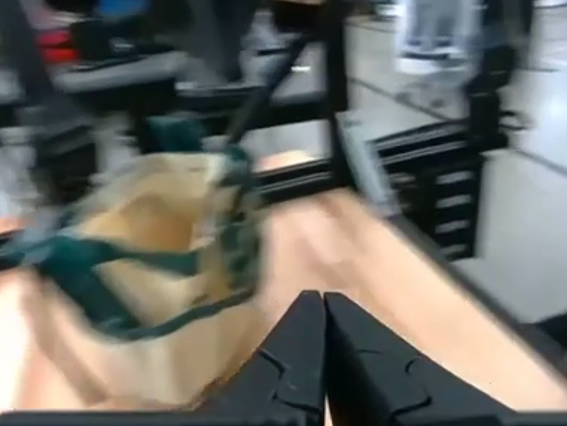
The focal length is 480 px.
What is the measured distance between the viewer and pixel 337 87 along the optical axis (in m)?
0.639

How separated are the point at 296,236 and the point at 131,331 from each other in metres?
0.346

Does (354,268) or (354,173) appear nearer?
(354,268)

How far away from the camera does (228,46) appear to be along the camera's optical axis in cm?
27.4

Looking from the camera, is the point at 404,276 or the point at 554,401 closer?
the point at 554,401

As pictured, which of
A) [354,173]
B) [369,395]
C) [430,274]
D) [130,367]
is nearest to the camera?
[369,395]

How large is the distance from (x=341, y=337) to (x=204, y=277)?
0.270 meters

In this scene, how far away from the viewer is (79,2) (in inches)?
10.42

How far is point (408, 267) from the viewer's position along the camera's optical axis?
0.552m

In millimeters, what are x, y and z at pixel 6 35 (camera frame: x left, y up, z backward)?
(299, 192, -519)

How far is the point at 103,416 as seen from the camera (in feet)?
0.116

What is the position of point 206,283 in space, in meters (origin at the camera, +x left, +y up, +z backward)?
(0.056, -0.051, -0.347)

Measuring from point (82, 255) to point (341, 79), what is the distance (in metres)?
0.440

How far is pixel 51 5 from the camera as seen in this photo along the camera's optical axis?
26.2 cm

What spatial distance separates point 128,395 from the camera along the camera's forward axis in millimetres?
413

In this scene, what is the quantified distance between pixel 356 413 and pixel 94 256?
10.40 inches

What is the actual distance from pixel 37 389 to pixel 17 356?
0.069 meters

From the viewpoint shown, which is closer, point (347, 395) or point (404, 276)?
point (347, 395)

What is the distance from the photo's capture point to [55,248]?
0.973 feet

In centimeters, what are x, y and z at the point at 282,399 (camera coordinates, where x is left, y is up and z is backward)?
(0.0, -2.4, -6.0)

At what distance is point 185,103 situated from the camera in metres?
0.986

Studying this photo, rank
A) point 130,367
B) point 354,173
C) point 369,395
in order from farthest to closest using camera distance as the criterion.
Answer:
point 354,173 → point 130,367 → point 369,395

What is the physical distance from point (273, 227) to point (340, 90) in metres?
0.206
